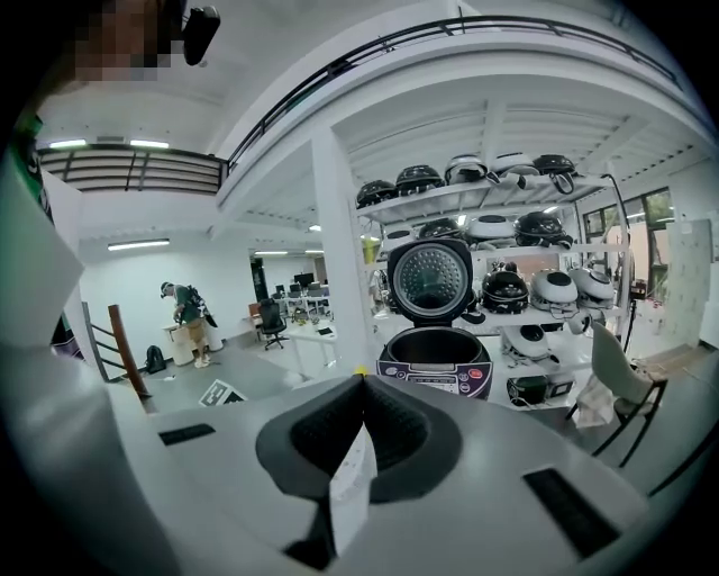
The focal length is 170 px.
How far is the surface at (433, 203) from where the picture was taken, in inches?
About 46 inches
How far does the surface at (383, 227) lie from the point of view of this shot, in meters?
About 1.75 meters
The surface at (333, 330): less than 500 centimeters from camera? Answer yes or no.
Yes
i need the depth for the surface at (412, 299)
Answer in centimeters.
About 57 centimeters
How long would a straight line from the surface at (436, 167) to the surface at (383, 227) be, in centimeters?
About 164 centimeters
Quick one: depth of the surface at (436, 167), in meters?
About 2.19 meters
